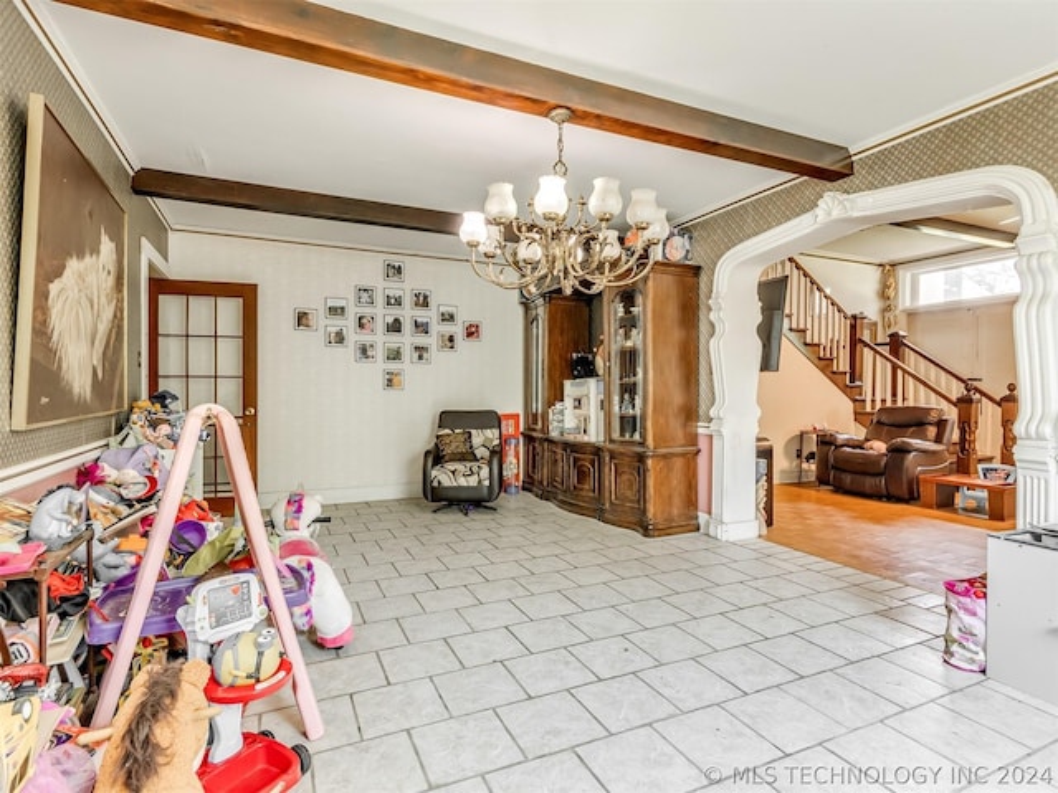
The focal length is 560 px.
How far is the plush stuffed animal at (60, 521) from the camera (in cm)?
163.1
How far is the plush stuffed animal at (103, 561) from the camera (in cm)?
200.0
